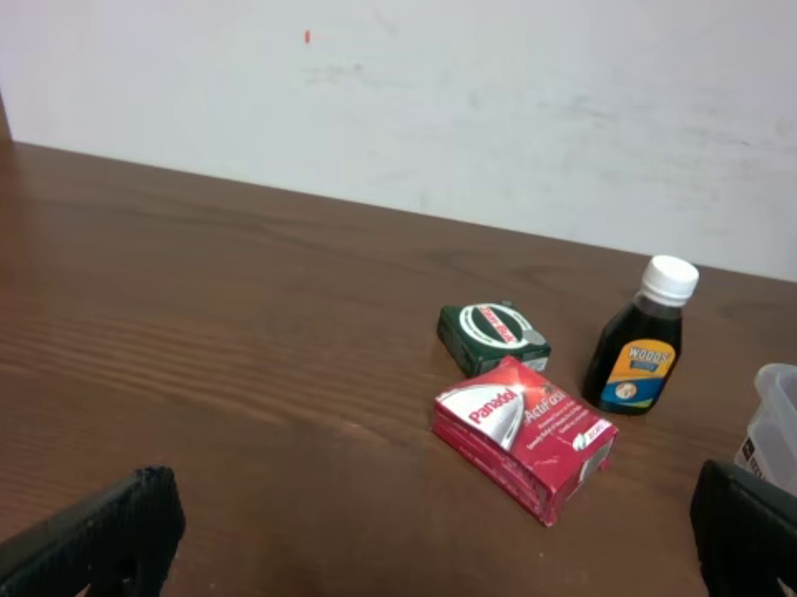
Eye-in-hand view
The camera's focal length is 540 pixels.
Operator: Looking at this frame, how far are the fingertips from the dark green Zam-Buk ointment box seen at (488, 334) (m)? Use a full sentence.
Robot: From the fingertips, the distance to the dark green Zam-Buk ointment box seen at (488, 334) comes to 0.296 m.
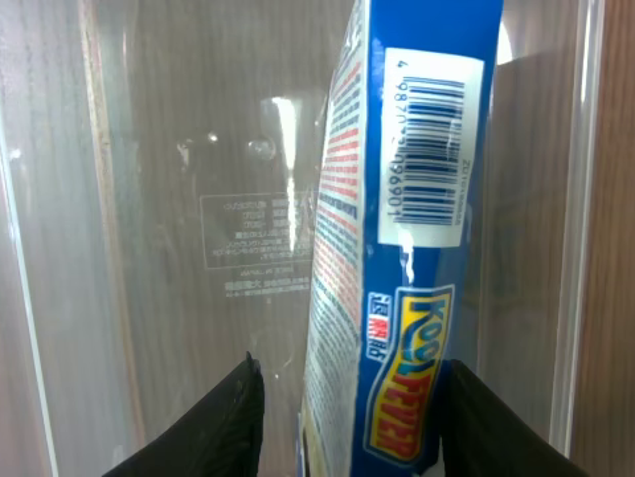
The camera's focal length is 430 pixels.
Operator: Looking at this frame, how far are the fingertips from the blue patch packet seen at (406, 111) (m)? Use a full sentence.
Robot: From the fingertips, the distance to the blue patch packet seen at (406, 111) comes to 0.061 m.
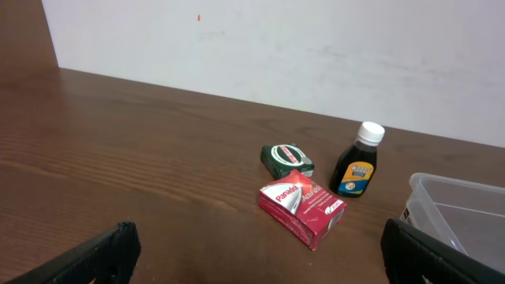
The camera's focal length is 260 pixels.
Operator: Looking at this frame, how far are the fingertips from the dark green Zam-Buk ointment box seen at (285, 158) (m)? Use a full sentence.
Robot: From the fingertips, the distance to the dark green Zam-Buk ointment box seen at (285, 158) comes to 0.298 m.
